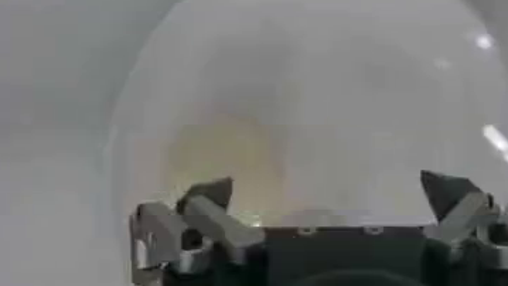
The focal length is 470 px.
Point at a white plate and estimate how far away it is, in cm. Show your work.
Position in the image: (319, 85)
Edge pixels: (128, 82), (505, 82)
Apparent span = 505 - 128 = 377 px
Real span ~ 28.2 cm
Depth = focal length * real span / apparent span = 470 * 28.2 / 377 = 35.2 cm
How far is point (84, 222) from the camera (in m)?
0.30
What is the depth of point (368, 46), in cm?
35.3
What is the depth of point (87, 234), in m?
0.30
